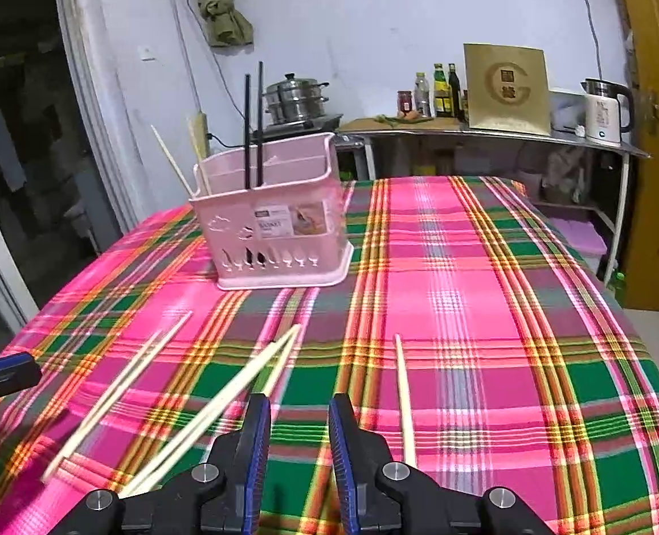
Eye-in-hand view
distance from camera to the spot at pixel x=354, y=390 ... 23 cm
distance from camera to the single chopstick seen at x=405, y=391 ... 22 cm
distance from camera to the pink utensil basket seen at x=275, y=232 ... 34 cm
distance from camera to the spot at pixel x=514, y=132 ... 103 cm
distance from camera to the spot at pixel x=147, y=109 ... 115 cm
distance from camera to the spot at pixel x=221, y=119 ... 155 cm
